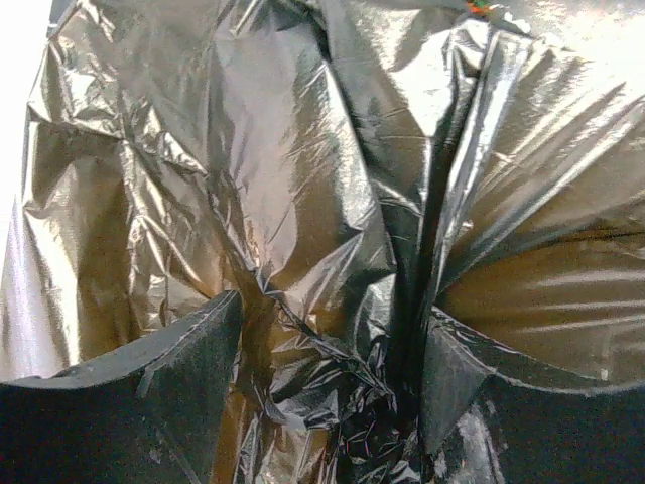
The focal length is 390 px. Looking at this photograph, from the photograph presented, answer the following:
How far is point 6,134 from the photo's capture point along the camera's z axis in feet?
1.455
